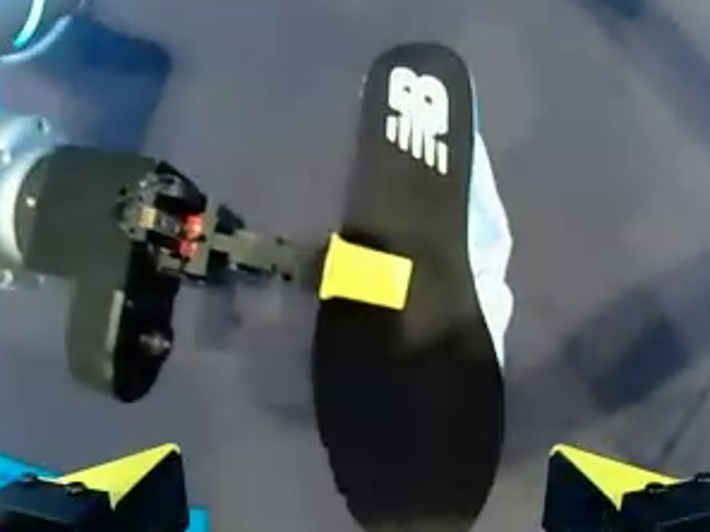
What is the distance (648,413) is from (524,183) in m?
0.265

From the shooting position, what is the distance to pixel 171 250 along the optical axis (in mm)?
208

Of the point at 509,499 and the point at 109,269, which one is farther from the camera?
the point at 509,499

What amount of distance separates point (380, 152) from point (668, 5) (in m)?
0.499

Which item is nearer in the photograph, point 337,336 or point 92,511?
point 92,511

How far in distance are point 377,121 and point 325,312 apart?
9.7 cm

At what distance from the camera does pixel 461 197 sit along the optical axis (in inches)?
9.06

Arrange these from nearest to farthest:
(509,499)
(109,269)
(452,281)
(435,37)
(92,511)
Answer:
1. (92,511)
2. (109,269)
3. (452,281)
4. (509,499)
5. (435,37)

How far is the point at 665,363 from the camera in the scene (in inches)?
17.16

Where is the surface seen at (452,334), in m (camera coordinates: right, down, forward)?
(0.043, 0.030, 0.222)

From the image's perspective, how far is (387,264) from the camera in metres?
0.220

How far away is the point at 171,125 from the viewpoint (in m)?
0.483

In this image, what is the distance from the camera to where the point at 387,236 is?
229mm

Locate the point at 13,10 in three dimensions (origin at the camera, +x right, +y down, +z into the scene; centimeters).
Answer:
(-19.2, -14.2, 20.9)

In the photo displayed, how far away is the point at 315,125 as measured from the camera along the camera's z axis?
1.555ft

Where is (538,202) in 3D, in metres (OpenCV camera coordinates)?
(0.173, -0.060, 0.457)

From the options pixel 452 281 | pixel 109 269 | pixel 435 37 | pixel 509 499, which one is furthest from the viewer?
pixel 435 37

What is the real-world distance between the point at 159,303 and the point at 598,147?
1.405 feet

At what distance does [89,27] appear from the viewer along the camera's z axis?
500mm

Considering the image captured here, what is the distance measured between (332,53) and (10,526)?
49.0 cm

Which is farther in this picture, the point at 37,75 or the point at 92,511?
the point at 37,75

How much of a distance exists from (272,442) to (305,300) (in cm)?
13.8

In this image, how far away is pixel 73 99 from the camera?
19.42 inches
